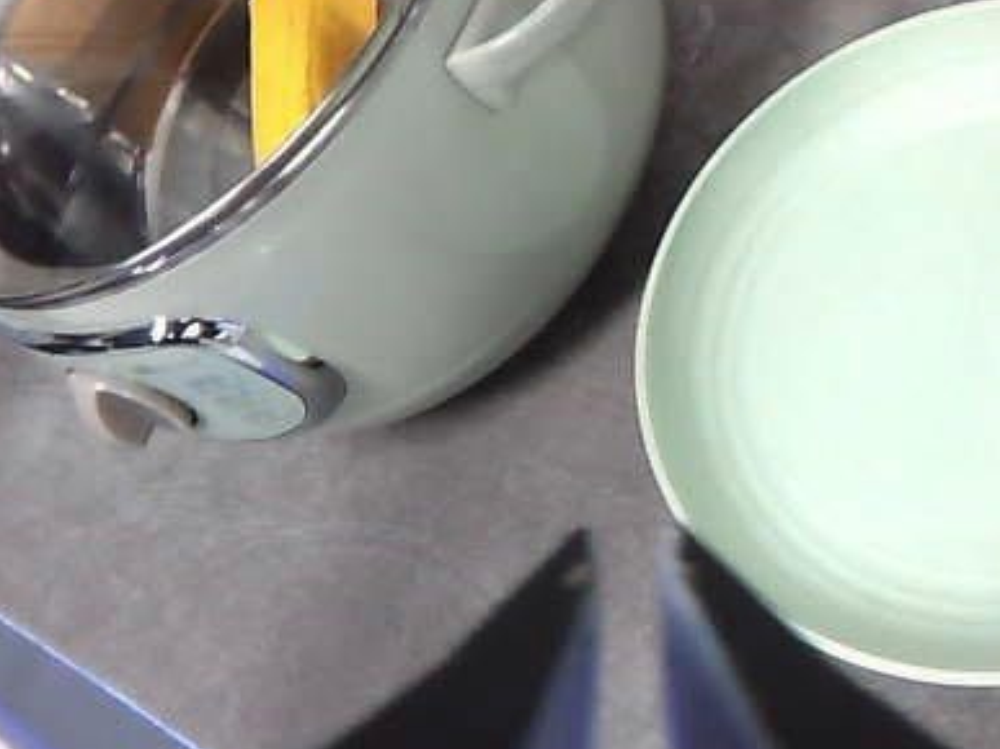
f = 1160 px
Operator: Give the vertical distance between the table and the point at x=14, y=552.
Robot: Measured up from the table, the point at x=14, y=552 is at 0 millimetres.
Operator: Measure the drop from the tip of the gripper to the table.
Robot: The fingertips are 207 millimetres off the table.
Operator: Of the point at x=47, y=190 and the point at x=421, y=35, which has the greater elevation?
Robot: Of the point at x=47, y=190 and the point at x=421, y=35, the point at x=421, y=35 is higher.
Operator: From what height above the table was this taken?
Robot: The lens's height over the table is 326 millimetres.
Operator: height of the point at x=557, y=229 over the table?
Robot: The point at x=557, y=229 is 49 millimetres above the table.
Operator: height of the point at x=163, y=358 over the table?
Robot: Relative to the table, the height of the point at x=163, y=358 is 112 millimetres.
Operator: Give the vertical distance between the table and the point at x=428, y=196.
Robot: The point at x=428, y=196 is 100 millimetres above the table.
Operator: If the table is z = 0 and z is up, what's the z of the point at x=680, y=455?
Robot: Measured up from the table, the point at x=680, y=455 is at 19 millimetres.
